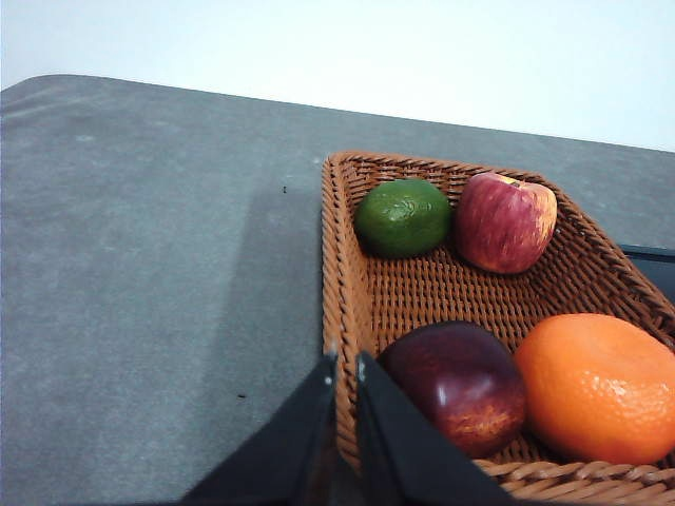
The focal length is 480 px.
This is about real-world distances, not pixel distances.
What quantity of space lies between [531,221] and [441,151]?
0.321m

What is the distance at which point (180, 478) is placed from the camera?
0.701ft

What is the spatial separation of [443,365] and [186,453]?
0.127 metres

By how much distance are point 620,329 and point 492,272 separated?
0.142 m

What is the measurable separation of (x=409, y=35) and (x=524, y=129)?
0.769 feet

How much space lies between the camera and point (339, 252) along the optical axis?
26.5 centimetres

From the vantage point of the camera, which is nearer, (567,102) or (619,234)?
(619,234)

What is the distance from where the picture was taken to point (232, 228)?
15.54 inches

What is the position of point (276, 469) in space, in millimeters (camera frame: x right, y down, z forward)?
(-12, 34, 76)

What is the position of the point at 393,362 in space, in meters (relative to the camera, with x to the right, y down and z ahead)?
(0.018, 0.048, 0.207)

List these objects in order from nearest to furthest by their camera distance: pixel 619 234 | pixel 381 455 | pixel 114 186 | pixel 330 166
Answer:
pixel 381 455, pixel 330 166, pixel 114 186, pixel 619 234

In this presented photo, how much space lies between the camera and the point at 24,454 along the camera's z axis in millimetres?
211

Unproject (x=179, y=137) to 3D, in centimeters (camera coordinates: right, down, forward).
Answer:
(-19.2, -12.9, 53.9)

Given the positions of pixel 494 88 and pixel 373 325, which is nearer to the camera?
pixel 373 325

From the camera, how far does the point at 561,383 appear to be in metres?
0.213

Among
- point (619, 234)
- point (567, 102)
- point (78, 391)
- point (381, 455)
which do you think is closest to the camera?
point (381, 455)

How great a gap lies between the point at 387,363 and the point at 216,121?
0.480 m

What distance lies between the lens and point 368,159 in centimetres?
39.7

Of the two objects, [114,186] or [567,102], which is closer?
[114,186]

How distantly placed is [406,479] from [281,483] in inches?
0.75

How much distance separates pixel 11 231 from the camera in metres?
0.346

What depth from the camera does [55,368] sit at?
0.829 ft

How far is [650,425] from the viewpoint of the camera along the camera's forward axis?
7.82 inches
